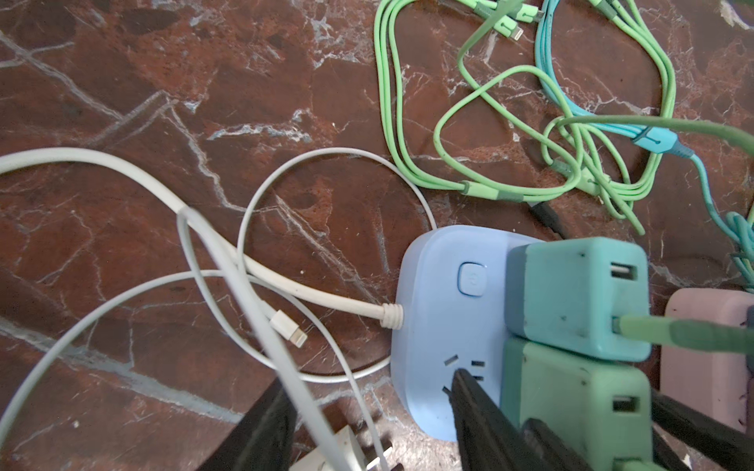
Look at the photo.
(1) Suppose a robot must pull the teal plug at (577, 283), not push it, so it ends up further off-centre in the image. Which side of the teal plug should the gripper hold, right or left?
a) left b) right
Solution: b) right
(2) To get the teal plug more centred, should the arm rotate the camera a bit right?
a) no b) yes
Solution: b) yes
